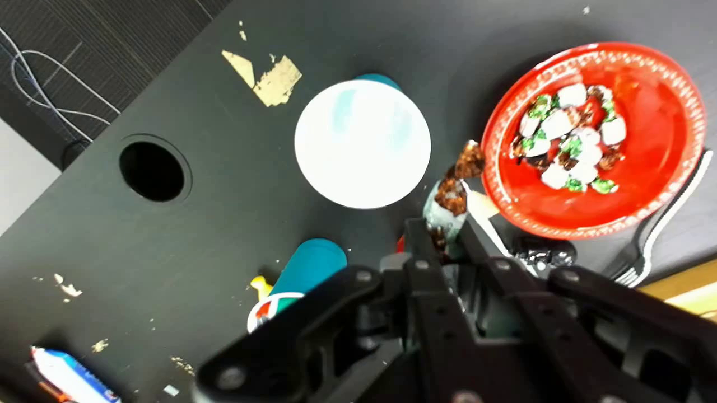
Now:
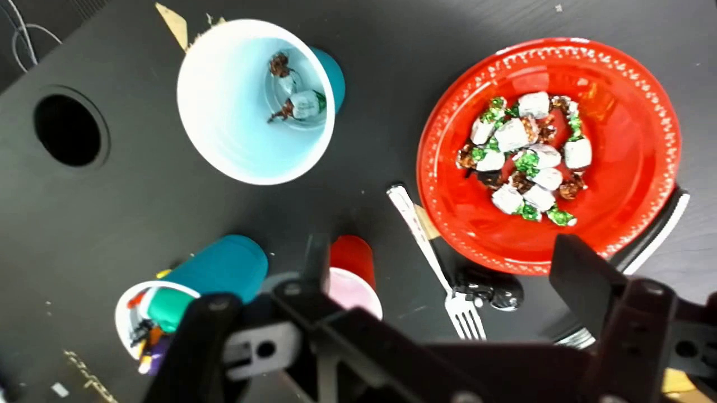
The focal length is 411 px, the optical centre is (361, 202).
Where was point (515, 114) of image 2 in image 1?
[556, 105]
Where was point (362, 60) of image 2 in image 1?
[414, 76]
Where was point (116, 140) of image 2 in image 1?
[197, 174]
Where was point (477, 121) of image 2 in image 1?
[525, 117]
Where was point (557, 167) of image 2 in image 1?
[596, 145]
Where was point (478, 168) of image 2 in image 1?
[528, 154]
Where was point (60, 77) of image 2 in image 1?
[141, 127]
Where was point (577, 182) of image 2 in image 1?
[615, 154]
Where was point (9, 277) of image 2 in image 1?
[112, 303]
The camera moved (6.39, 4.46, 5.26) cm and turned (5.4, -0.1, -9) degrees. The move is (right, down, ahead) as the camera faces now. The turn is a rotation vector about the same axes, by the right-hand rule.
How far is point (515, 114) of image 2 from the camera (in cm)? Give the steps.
In image 1: (556, 105)
Lens distortion: small
With the camera's turn undone = (556, 105) rotated by (-5.4, 0.1, 9) degrees = (564, 176)
Disparity in y = 176 - 114 = 62 px
Pixels from centre = 176 - 202 = -26 px
Depth = (focal length · move down - pixels from centre · move ahead) / disparity = (411 · 4.46 - (-26) · 5.26) / 62 = (1833.06 - (-136.76)) / 62 = 1969.82 / 62 = 31.8 cm
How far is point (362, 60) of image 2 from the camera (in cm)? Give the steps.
In image 1: (414, 76)
Lens distortion: small
With the camera's turn undone = (414, 76) rotated by (-5.4, 0.1, 9) degrees = (429, 127)
Disparity in x = 429 - 362 = 67 px
Pixels from centre = 429 - 361 = 68 px
Depth = (focal length · move right - pixels from centre · move ahead) / disparity = (411 · 6.39 - 68 · 5.26) / 67 = (2626.29 - 357.68) / 67 = 2268.61 / 67 = 33.9 cm
